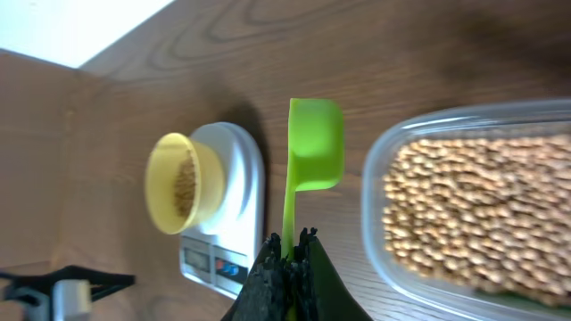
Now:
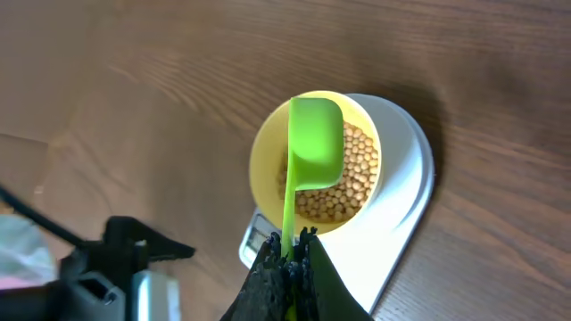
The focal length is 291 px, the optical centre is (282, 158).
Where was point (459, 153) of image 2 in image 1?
[273, 136]
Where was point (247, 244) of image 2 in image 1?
[185, 262]
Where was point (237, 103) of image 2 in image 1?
hidden
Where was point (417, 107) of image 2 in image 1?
[246, 117]
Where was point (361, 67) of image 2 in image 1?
[213, 106]
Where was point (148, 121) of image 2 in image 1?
[110, 206]
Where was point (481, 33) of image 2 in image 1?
[261, 57]
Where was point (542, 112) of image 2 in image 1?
[299, 91]
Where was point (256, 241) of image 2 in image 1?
[189, 257]
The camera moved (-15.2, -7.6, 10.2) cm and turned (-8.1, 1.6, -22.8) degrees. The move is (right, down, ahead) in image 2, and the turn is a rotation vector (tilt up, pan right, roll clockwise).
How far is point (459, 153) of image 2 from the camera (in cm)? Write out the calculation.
In image 1: (273, 136)
Lens distortion: small
Corrected for the turn = (273, 136) rotated by (8.1, -1.6, 22.8) degrees = (282, 92)
Disparity in x = 282 - 459 = -177 px
Pixels from centre = 282 - 282 = 0 px
Depth = (focal length · move right - pixels from centre · move ahead) / disparity = (291 · (-15.2) - 0 · 10.2) / (-177) = (-4423.2 - 0) / (-177) = -4423.2 / (-177) = 25.0 cm
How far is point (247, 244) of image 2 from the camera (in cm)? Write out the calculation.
In image 1: (185, 262)
Lens distortion: small
Corrected for the turn = (185, 262) rotated by (8.1, -1.6, 22.8) degrees = (155, 174)
Disparity in x = 155 - 247 = -92 px
Pixels from centre = 155 - 282 = -127 px
Depth = (focal length · move right - pixels from centre · move ahead) / disparity = (291 · (-15.2) - (-127) · 10.2) / (-92) = (-4423.2 - (-1295.4)) / (-92) = -3127.8 / (-92) = 34.0 cm
